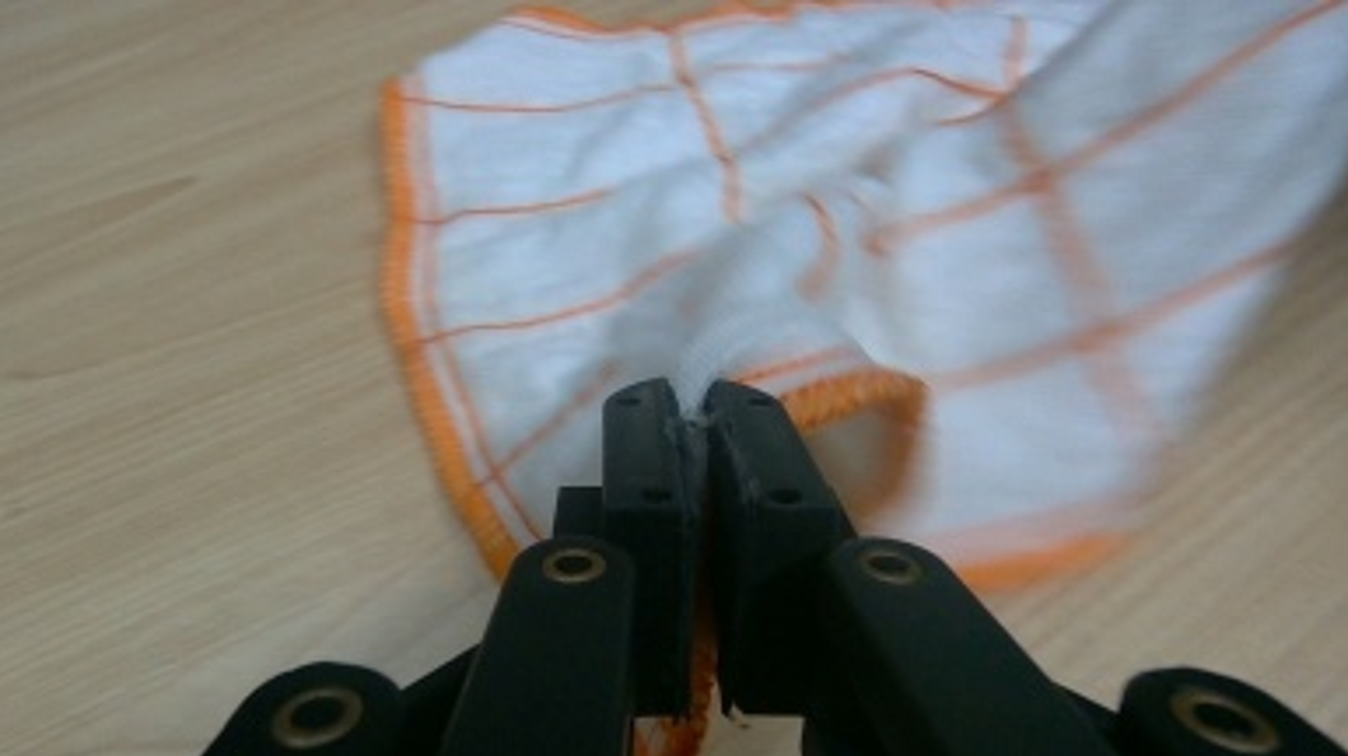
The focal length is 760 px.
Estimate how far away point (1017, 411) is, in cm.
17.0
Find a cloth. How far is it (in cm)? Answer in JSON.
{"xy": [929, 215], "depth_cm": 19.7}
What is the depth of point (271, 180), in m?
0.223
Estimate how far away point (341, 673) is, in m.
0.063
